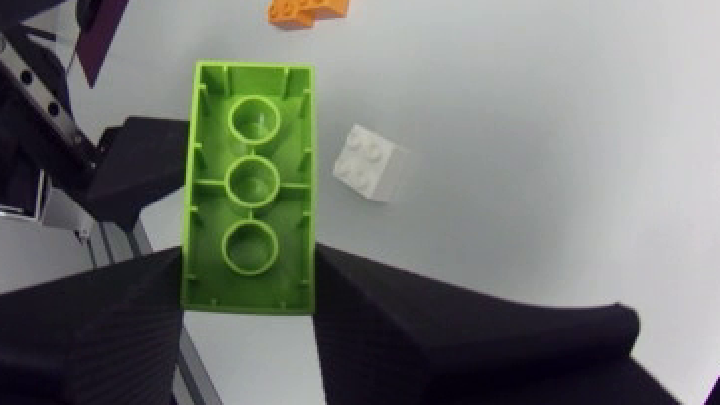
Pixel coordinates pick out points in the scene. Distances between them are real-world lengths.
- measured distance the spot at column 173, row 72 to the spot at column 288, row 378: 337 millimetres.
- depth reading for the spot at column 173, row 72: 439 millimetres.
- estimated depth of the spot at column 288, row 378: 282 millimetres.
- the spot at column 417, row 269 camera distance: 236 millimetres.
